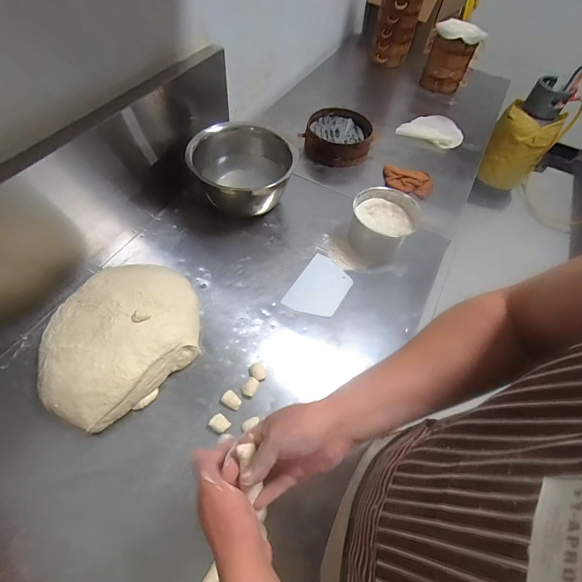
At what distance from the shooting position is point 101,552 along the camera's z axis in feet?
1.819

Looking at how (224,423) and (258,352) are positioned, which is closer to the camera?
(224,423)

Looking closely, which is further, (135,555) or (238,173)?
(238,173)

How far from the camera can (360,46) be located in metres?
1.893

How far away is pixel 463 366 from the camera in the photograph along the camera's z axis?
376 mm

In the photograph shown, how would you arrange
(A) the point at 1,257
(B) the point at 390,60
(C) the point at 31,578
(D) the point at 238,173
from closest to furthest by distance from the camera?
(C) the point at 31,578 → (A) the point at 1,257 → (D) the point at 238,173 → (B) the point at 390,60

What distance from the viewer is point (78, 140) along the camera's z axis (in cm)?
95.6

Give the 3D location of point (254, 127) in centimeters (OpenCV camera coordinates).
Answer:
(-10.6, -47.4, 99.4)

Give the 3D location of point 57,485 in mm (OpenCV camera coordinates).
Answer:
(-408, 339, 598)

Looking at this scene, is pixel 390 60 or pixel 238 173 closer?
pixel 238 173

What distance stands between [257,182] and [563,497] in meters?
1.021

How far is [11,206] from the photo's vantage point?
866 millimetres

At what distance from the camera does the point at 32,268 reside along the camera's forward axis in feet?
2.783

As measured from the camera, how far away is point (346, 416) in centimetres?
37.4

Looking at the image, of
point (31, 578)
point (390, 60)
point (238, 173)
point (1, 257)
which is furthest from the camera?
point (390, 60)

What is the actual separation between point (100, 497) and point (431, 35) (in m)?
2.333

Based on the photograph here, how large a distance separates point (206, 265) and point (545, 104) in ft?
8.111

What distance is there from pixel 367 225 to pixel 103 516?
806 millimetres

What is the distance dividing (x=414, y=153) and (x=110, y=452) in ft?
4.388

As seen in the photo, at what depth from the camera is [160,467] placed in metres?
0.621

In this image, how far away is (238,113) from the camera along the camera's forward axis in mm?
1247

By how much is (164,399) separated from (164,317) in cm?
16.5

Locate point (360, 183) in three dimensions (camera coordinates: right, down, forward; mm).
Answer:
(244, -379, 1203)
